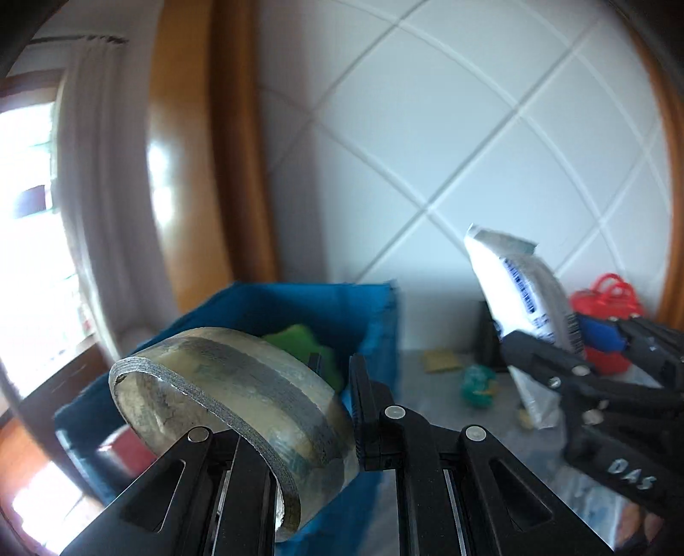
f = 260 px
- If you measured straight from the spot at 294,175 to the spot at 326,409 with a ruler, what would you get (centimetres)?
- Roughly 74.9 cm.
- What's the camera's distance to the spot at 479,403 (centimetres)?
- Roughly 52.5 cm.
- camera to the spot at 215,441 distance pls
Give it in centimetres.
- Roughly 6.8 cm.
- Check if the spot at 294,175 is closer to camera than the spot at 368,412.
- No.
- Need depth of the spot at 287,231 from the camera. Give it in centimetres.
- Roughly 79.1 cm.
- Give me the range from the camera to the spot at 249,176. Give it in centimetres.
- Roughly 64.1 cm.
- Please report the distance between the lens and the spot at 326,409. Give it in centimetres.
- Roughly 8.6 cm.
